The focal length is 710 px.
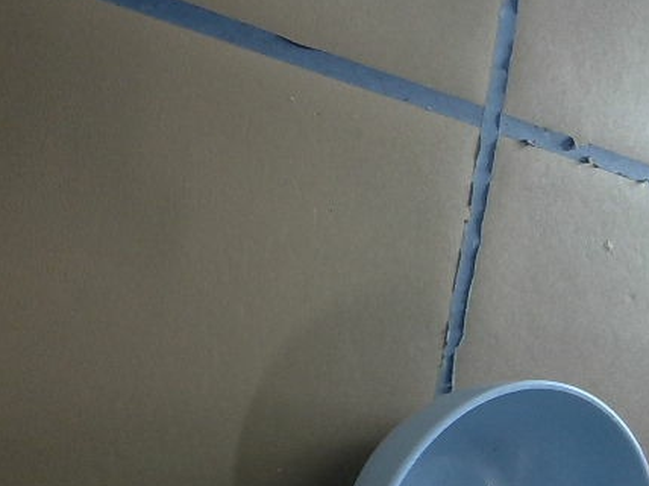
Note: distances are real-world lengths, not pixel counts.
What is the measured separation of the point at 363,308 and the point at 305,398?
0.138 feet

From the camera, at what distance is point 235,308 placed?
0.27 meters

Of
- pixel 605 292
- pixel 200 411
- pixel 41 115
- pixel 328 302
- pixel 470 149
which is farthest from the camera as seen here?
pixel 605 292

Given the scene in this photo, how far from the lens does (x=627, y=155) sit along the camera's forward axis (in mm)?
348

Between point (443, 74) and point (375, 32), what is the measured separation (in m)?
0.04

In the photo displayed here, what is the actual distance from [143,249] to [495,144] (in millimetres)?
161

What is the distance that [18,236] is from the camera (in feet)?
0.77

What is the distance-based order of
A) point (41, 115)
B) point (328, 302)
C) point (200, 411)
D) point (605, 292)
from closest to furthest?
1. point (41, 115)
2. point (200, 411)
3. point (328, 302)
4. point (605, 292)

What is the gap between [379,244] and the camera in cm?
29.0

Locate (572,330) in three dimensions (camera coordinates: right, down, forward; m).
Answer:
(0.117, 0.041, 0.333)

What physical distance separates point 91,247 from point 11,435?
0.07 m

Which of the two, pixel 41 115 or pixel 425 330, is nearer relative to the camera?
pixel 41 115

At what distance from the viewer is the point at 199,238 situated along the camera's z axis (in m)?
0.26

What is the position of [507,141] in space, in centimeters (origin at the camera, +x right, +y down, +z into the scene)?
(8.3, -4.6, 31.7)

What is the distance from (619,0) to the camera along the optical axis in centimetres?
34.6

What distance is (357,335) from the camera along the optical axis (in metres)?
0.29

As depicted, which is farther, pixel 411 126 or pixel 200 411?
pixel 411 126

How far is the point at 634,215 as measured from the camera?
34.9 centimetres

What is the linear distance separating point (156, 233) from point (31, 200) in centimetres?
4.3

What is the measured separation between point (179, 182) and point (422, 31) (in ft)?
0.41

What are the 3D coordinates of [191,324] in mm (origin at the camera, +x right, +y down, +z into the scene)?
(-48, 29, 258)

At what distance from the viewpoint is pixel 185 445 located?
0.845ft

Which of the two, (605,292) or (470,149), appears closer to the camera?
(470,149)
